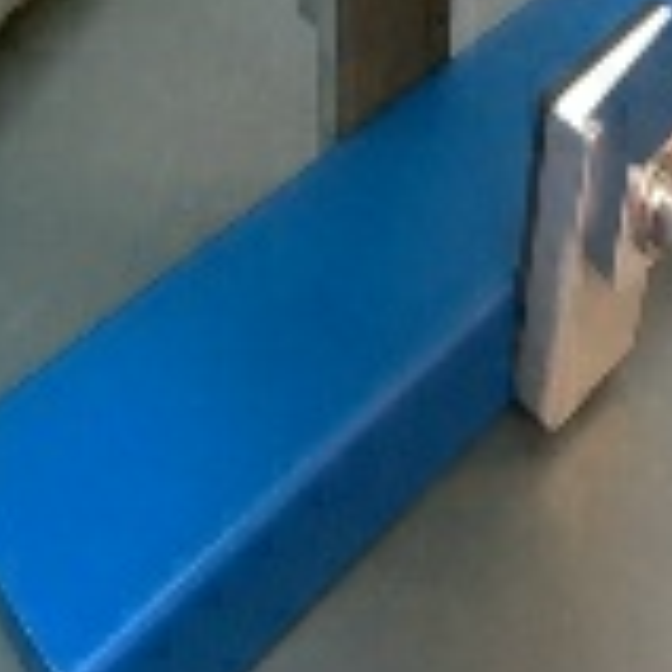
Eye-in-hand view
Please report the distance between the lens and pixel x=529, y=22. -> About 0.177 meters from the camera.
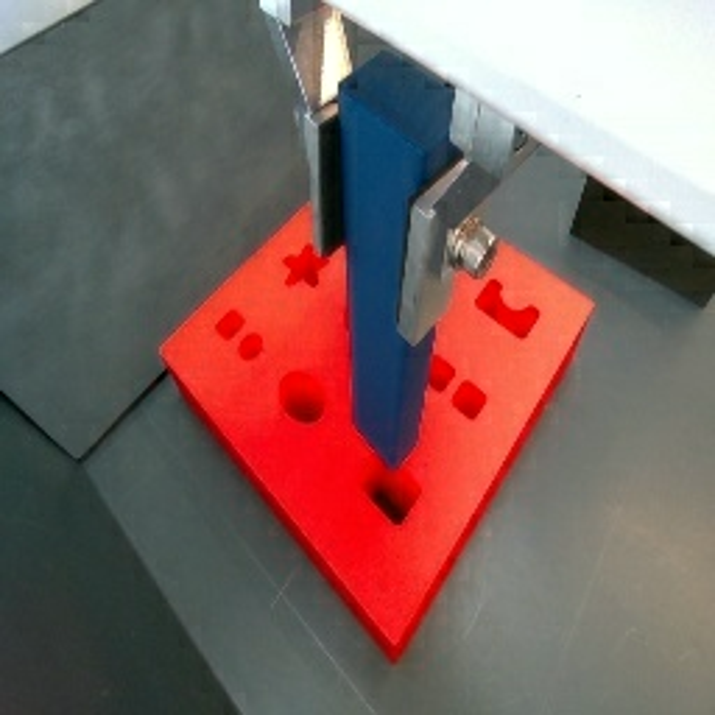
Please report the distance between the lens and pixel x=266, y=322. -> About 0.330 meters from the camera.
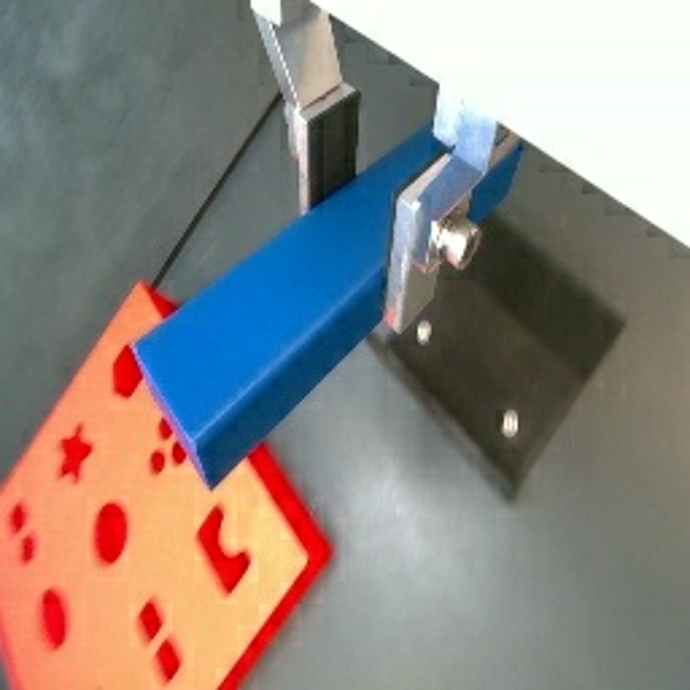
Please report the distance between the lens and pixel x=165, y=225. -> About 0.401 meters from the camera.
